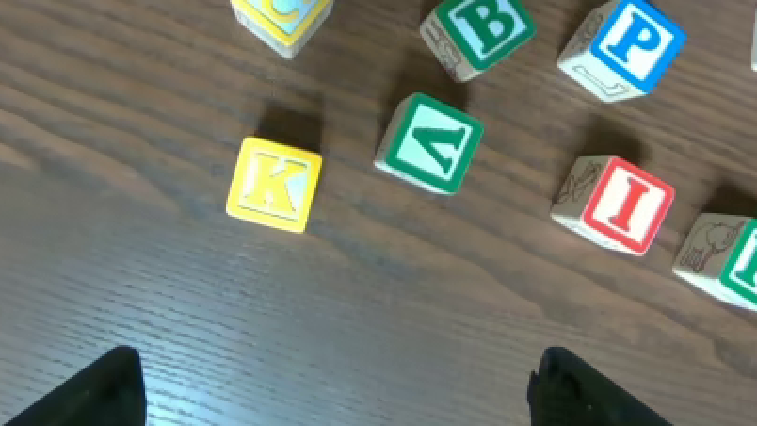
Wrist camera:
Moving forward 26 cm along where it's aimed, does the hand stay short of the green-faced cube at column 432, row 138? Reply YES or NO. Answer: NO
How far is it, along the gripper's heading, from the fingertips to the red-faced cube at column 612, row 206? Measure in cm. Reply in plain English. Answer: Looks like 13.4 cm.
How far does the camera sit from the yellow cube at column 277, row 172? Measure in cm. Reply in plain English. Answer: Depth: 22.5 cm.
Left/right offset of the green-faced cube at column 432, row 138 with respect to the end effector? Measure in cm. Reply in plain English. Answer: That's 3.7 cm right.
does the tool need to go right to center on the red-faced cube at column 612, row 206
Reply YES or NO. Answer: YES
